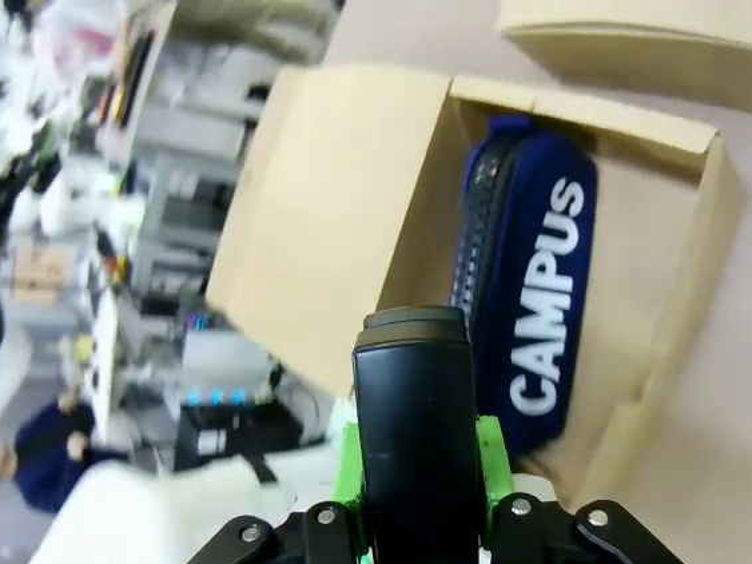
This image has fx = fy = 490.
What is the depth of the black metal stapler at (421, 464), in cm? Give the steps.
Actual size ≈ 2.8 cm
Edge pixels: (362, 469), (478, 461)
Apparent size = √((478 - 362)² + (469 - 461)²) = 116 px
Depth = focal length × actual size / apparent size = 490 × 2.8 / 116 = 11.8 cm
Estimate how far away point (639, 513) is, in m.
0.274
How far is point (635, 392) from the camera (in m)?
0.216
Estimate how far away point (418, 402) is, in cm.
11.2
